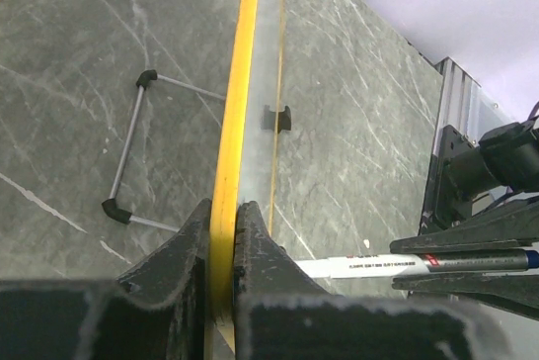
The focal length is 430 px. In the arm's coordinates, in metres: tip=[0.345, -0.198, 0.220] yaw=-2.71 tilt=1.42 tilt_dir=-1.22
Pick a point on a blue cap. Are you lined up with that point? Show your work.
Blue cap: pixel (534, 257)
Going straight down, the gripper lands at: (95, 305)
Gap right in the image ~ 0.137 m
Gap up in the image ~ -0.003 m
Image right, in the arm's axes = (cos(yaw), sin(yaw)) = (cos(-2.71), sin(-2.71)) = (-0.908, -0.418)
Image up, in the arm's axes = (-sin(yaw), cos(yaw)) = (0.418, -0.908)
Move = gap right * image right + gap up * image up = 0.137 * (-0.908, -0.418) + (-0.003) * (0.418, -0.908) = (-0.126, -0.055) m
New position = tip + move = (0.345, -0.198) + (-0.126, -0.055) = (0.219, -0.253) m
Distance to move = sqrt((-0.126)**2 + (-0.055)**2) = 0.137 m
Lined up (within 0.02 m)? 0.137 >= 0.02, so no
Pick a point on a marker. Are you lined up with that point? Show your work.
Marker: pixel (482, 260)
Going straight down, the gripper lands at: (95, 305)
Gap right in the image ~ 0.120 m
Gap up in the image ~ -0.004 m
Image right, in the arm's axes = (cos(yaw), sin(yaw)) = (cos(-2.71), sin(-2.71)) = (-0.908, -0.418)
Image up, in the arm's axes = (-sin(yaw), cos(yaw)) = (0.418, -0.908)
Move = gap right * image right + gap up * image up = 0.120 * (-0.908, -0.418) + (-0.004) * (0.418, -0.908) = (-0.111, -0.047) m
New position = tip + move = (0.345, -0.198) + (-0.111, -0.047) = (0.234, -0.245) m
Distance to move = sqrt((-0.111)**2 + (-0.047)**2) = 0.121 m
Lined up (within 0.02 m)? 0.121 >= 0.02, so no
